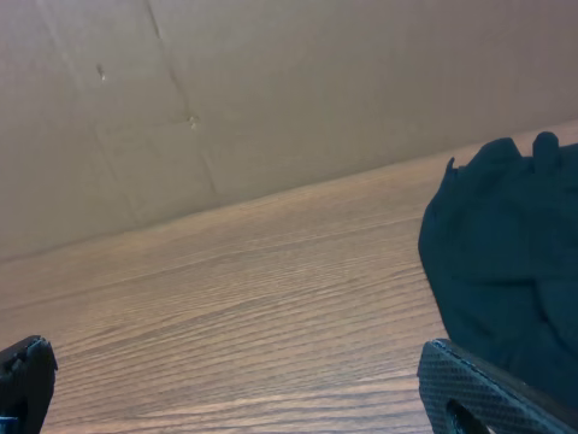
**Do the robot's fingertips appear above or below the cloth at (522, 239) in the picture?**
The robot's fingertips appear below the cloth at (522, 239) in the picture.

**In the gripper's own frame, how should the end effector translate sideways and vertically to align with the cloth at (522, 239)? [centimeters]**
Move the gripper 26.4 centimeters right and 9.8 centimeters down.

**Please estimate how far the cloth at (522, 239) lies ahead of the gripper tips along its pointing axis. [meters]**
0.249 meters more.

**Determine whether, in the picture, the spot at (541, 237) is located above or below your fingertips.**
The spot at (541, 237) appears above the fingertips in the picture.

